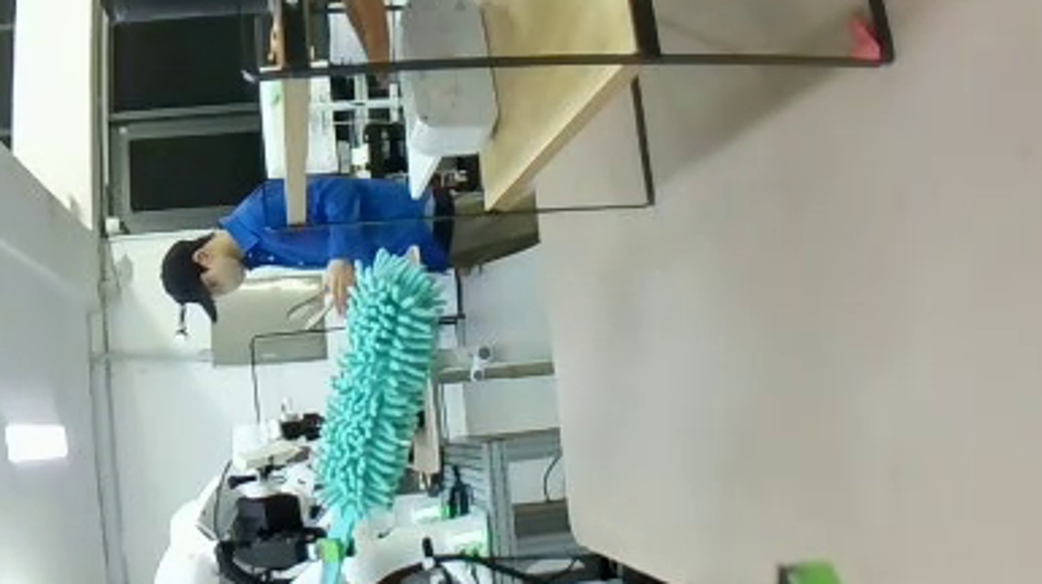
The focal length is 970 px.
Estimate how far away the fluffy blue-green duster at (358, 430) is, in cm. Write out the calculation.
True size ≈ 8.5 cm
Edge pixels: (326, 423), (408, 441)
Apparent size = √((408 − 326)² + (441 − 423)²) = 84 px
Distance from the camera = focal length × true size ÷ apparent size = 970 × 8.5 ÷ 84 = 98.2 cm
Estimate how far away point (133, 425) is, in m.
5.687
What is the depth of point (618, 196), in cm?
99.0
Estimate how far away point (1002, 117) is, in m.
0.419
